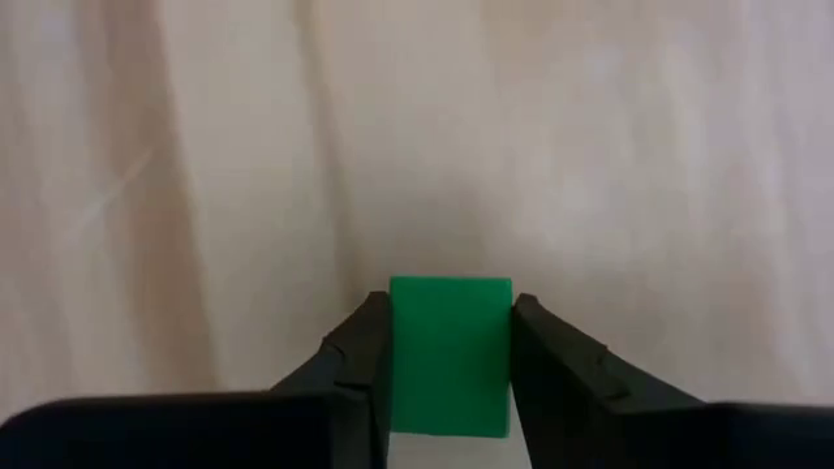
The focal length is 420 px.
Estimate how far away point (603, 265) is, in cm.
11.7
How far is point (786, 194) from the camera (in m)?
0.115
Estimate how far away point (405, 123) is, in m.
0.121
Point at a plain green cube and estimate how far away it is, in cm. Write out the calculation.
Pixel: (450, 399)
Edge pixels: (448, 435), (451, 278)
Apparent span = sqrt((451 - 448)**2 + (435 - 278)**2) = 157 px
Actual span ~ 3.3 cm
Distance from the camera = focal length * actual span / apparent span = 420 * 3.3 / 157 = 8.8 cm
